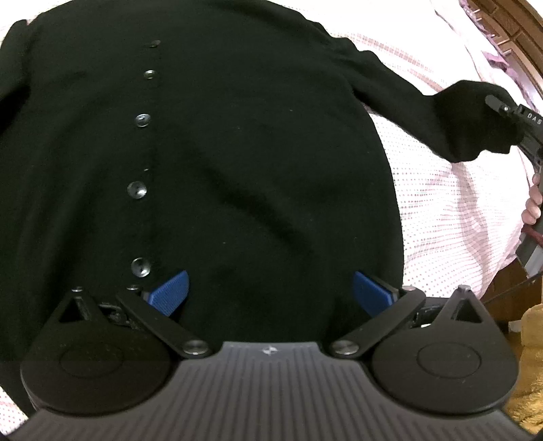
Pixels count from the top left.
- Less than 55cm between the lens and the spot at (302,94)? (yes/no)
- yes
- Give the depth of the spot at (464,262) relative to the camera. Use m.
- The depth is 0.256m.
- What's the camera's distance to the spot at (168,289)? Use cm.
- It's 11.0cm away.
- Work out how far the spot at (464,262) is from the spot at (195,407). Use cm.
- 34.5cm
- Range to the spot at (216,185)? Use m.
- 0.171m, roughly.
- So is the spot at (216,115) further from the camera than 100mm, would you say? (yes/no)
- yes
